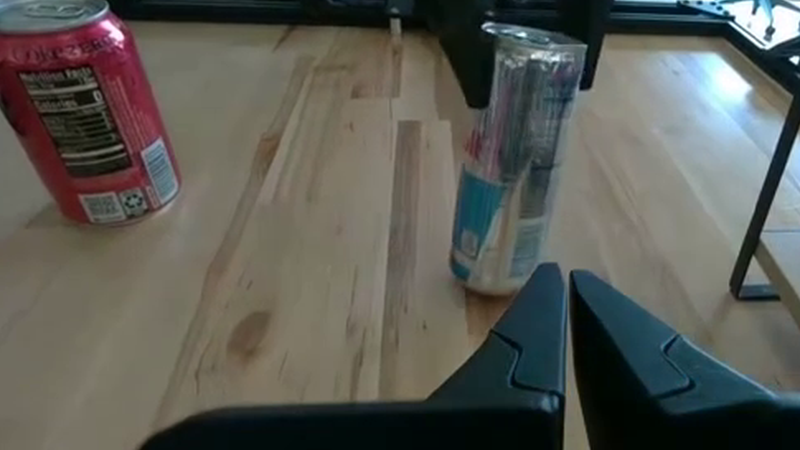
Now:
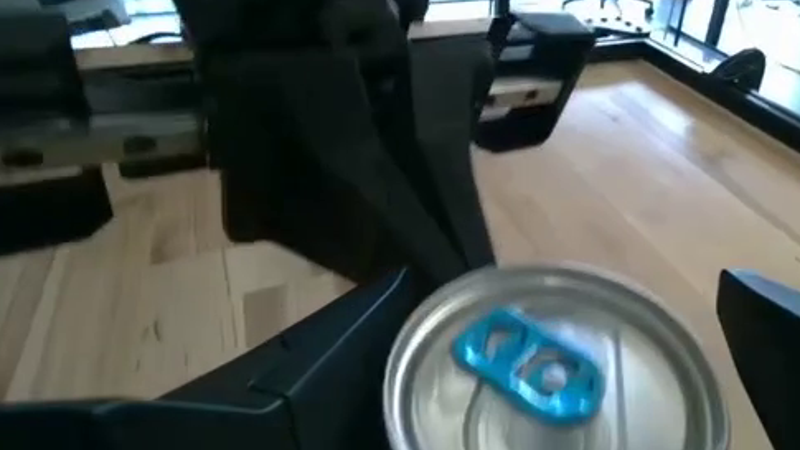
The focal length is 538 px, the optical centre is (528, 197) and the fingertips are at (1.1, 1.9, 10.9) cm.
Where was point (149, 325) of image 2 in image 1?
[347, 123]
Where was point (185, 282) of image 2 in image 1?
[368, 109]
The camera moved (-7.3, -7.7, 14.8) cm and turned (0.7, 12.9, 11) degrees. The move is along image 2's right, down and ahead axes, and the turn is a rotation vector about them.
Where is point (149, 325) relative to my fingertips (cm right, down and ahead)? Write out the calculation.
Same point in image 1: (347, 123)
Lens distortion: small
Corrected for the turn = (347, 123) rotated by (-0.7, -12.9, -11) degrees = (187, 174)
Shift in y = 174 - 325 = -151 px
Pixels from centre = 174 - 197 = -23 px
Depth = (focal length × move down - pixels from centre × move ahead) / shift = (538 × (-7.7) - (-23) × 14.8) / (-151) = (-4142.6 - (-340.4)) / (-151) = -3802.2 / (-151) = 25.2 cm
Right of the camera ≈ -18.0 cm
Down from the camera ≈ 6.1 cm
Offset = (right, down, depth) - fingertips = (-18.0, 6.1, 25.2) - (1.1, 1.9, 10.9) = (-19.1, 4.2, 14.3) cm
If I closed now, would that point be between the fingertips? no
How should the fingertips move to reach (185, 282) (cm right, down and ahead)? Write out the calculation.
Same point in image 1: (368, 109)
Lens distortion: small
Corrected for the turn = (368, 109) rotated by (-0.7, -12.9, -11) degrees = (210, 155)
Shift in y = 155 - 282 = -127 px
Pixels from centre = 155 - 197 = -42 px
Depth = (focal length × move down - pixels from centre × move ahead) / shift = (538 × (-7.7) - (-42) × 14.8) / (-127) = (-4142.6 - (-621.6)) / (-127) = -3521 / (-127) = 27.7 cm
Right of the camera ≈ -17.9 cm
Down from the camera ≈ 4.4 cm
Offset = (right, down, depth) - fingertips = (-17.9, 4.4, 27.7) - (1.1, 1.9, 10.9) = (-19.0, 2.5, 16.8) cm
If I closed now, would that point be between the fingertips? no
